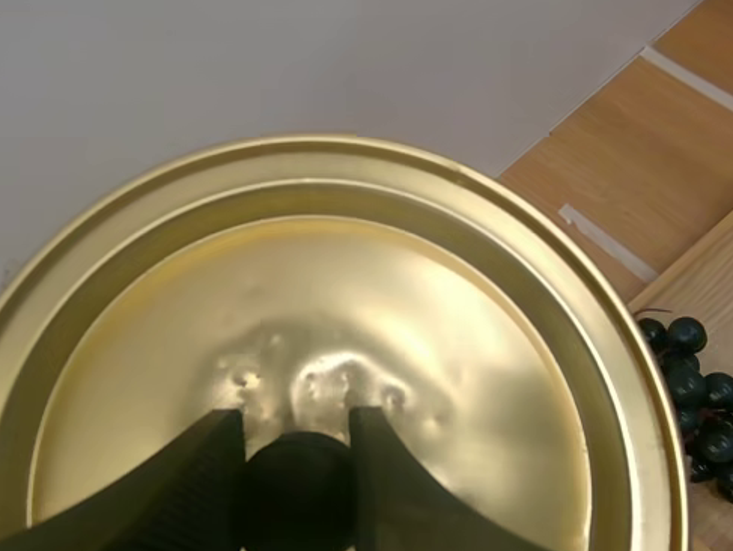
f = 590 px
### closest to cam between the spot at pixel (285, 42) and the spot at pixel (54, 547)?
The spot at pixel (54, 547) is closer to the camera.

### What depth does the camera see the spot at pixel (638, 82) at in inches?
Depth: 19.9 in.

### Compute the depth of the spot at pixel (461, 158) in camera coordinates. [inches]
17.0 in.

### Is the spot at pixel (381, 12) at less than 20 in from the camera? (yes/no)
yes

